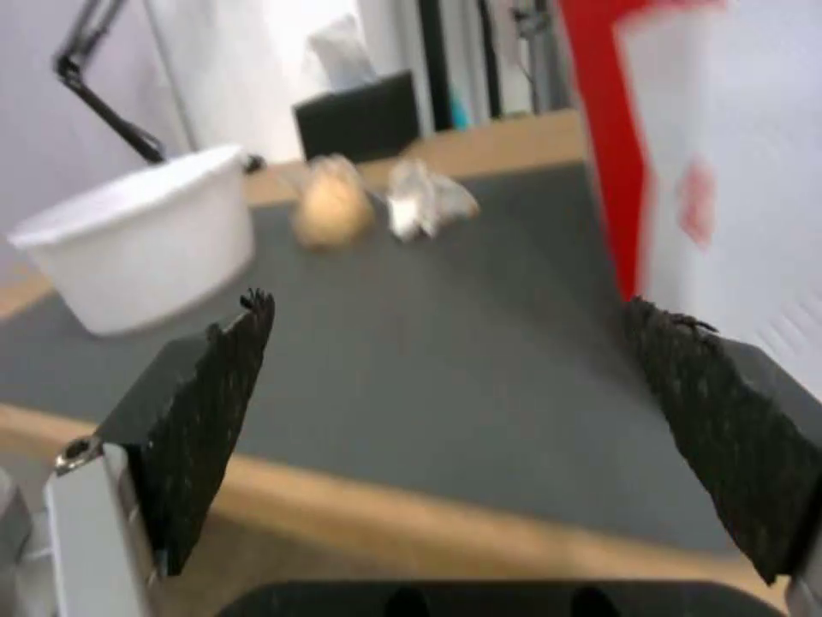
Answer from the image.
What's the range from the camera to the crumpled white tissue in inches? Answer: 16.6 inches
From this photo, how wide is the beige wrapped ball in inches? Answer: 3.2 inches
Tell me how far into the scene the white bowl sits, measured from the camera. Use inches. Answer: 15.1 inches
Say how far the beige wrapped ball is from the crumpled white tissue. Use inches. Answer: 4.0 inches
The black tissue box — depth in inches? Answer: 28.9 inches
